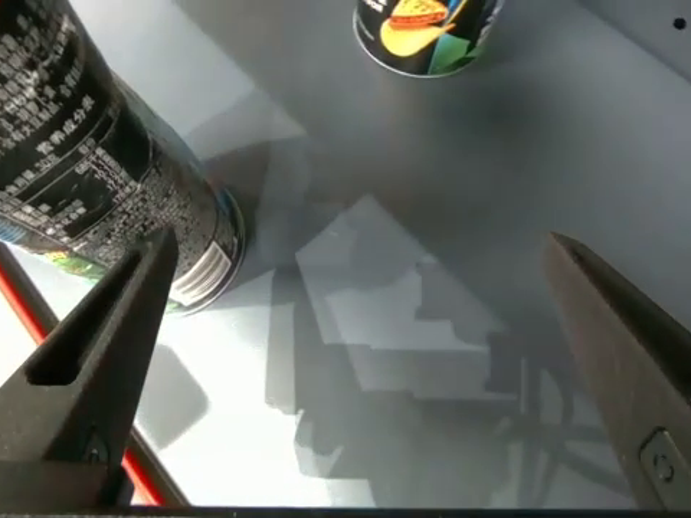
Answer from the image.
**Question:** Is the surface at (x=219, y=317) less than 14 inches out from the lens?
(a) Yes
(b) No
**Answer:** a

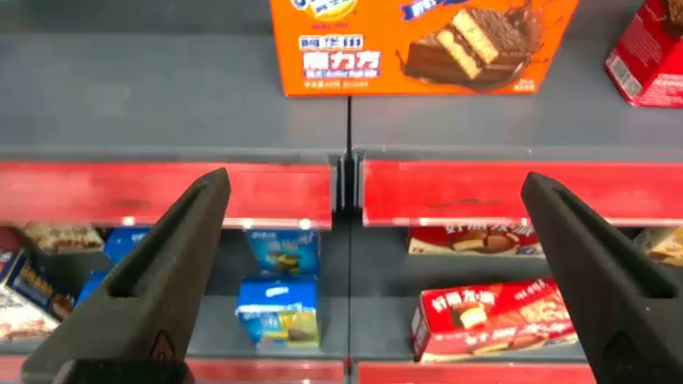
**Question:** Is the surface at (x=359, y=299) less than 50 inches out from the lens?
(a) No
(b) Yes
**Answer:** b

